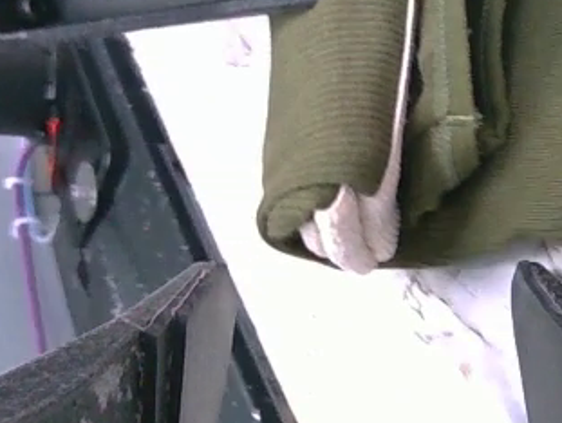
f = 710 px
Tell me the distance from the viewpoint to the spot at (x=434, y=67).
Answer:
14.0 cm.
Give an estimate of the distance between the spot at (x=215, y=355) and the spot at (x=163, y=331).
Answer:
2.8 cm.
Is the spot at (x=438, y=163) out past 30 cm from the camera?
Answer:
No.
Camera-to-spot at (x=499, y=11) range?
Answer:
13.9 cm.
